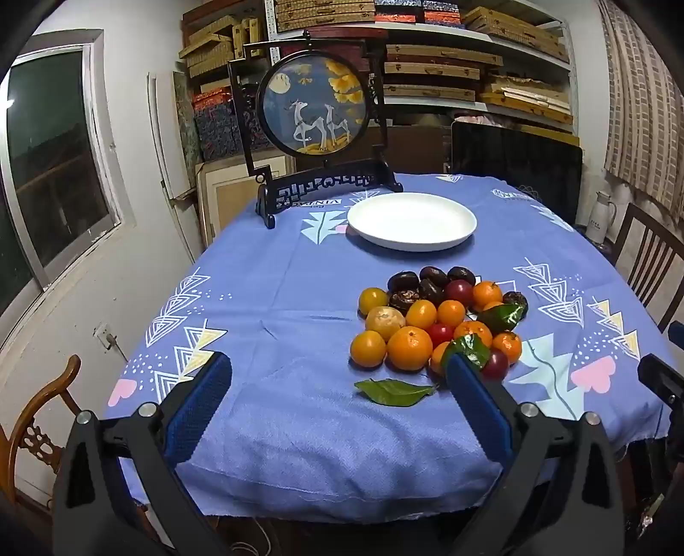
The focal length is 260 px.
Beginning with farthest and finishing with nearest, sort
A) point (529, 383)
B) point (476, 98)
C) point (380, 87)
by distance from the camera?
1. point (476, 98)
2. point (380, 87)
3. point (529, 383)

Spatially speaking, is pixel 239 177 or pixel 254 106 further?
pixel 239 177

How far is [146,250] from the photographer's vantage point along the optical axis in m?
1.11

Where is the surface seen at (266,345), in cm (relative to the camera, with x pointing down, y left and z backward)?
(7.5, 8.6, -29.8)

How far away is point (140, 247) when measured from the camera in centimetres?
106.5

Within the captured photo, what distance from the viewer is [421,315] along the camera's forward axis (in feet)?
0.92

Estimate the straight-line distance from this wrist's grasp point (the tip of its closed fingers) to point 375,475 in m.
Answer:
0.12

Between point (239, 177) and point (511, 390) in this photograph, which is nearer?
point (511, 390)

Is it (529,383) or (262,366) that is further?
(262,366)

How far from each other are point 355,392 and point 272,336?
0.423 ft

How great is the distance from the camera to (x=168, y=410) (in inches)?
2.55

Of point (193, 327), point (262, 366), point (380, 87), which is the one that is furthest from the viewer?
point (380, 87)

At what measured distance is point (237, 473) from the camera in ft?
0.57

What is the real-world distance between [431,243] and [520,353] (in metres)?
0.22

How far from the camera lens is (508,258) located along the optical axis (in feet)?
1.31

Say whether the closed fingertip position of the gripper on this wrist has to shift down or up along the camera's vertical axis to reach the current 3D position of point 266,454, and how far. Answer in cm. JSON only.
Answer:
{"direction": "down", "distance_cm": 11.5}

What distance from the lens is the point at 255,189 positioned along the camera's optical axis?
139.0 cm

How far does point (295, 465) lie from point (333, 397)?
0.08 m

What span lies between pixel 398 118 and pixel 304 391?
1505 millimetres

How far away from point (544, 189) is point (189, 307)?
180.0 cm

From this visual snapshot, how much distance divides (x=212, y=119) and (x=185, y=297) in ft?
4.93

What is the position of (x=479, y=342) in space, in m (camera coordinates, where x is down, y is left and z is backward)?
(0.056, -0.131, -0.216)

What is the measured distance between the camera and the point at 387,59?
3.379 feet

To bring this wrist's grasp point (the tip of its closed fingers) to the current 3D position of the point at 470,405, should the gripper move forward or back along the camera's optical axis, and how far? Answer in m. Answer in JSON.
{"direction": "back", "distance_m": 0.047}

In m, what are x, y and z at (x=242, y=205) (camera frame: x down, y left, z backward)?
(-0.453, 0.570, -1.434)

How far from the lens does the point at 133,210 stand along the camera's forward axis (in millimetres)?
997

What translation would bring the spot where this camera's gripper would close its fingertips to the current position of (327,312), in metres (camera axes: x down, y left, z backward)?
(0.005, 0.014, -0.209)
